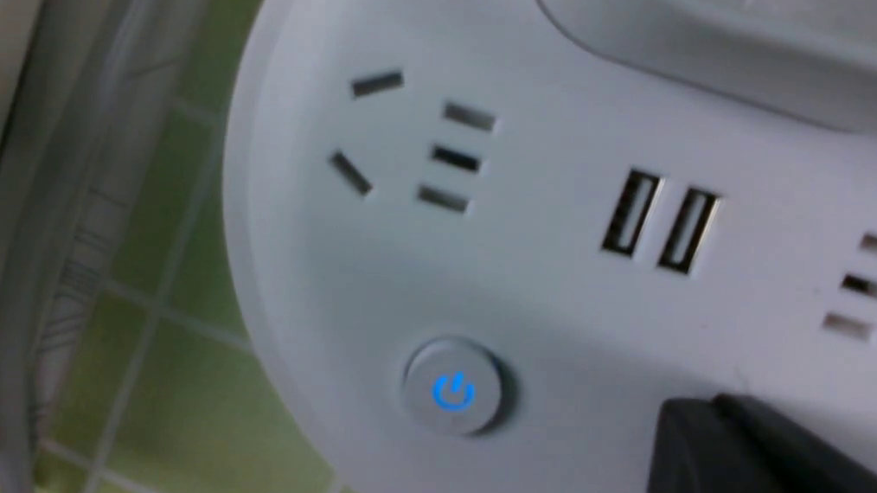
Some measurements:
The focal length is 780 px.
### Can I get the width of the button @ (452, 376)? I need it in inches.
The span of the button @ (452, 376) from edge to edge is 0.6 inches.

